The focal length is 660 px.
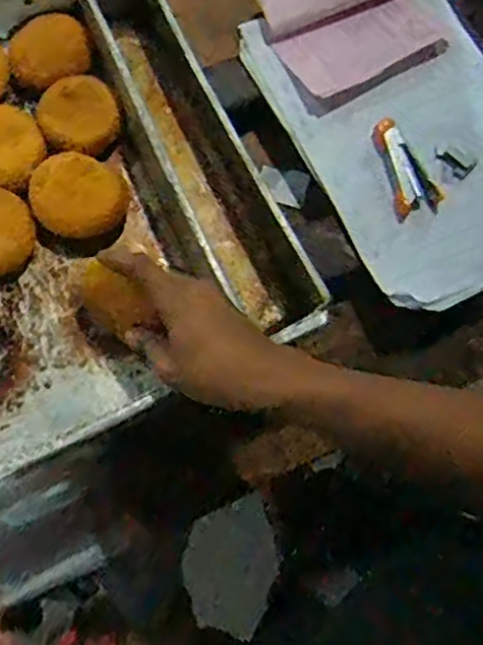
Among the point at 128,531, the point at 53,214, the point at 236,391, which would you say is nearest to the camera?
the point at 236,391

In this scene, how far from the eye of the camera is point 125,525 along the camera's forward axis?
1.903ft

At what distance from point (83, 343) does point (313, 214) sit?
0.24 metres

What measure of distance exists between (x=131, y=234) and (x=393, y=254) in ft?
0.76

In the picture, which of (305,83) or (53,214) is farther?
(305,83)

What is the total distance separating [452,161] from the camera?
614mm

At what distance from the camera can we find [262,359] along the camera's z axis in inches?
17.25

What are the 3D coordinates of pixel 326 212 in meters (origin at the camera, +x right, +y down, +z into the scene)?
(0.078, -0.104, 0.603)

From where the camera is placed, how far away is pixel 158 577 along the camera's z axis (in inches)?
22.53

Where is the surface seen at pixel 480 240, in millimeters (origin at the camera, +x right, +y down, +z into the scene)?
(213, -76, 600)

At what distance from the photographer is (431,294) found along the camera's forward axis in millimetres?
576

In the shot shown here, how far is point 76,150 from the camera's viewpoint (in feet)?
1.80

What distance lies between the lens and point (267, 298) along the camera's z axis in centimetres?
57.9

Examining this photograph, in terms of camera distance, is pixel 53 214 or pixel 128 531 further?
pixel 128 531

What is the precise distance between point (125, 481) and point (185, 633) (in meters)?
0.12

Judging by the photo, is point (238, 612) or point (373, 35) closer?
point (238, 612)

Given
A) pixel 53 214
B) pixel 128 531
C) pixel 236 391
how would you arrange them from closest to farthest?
pixel 236 391 < pixel 53 214 < pixel 128 531

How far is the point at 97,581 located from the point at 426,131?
48.9cm

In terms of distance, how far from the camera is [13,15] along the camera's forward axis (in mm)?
560

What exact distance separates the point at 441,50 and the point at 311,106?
0.494 feet

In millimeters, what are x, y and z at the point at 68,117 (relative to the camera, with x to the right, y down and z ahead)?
(-152, -180, 547)

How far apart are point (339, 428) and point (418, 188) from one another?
0.26 meters

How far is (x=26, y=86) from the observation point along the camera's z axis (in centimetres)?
57.1
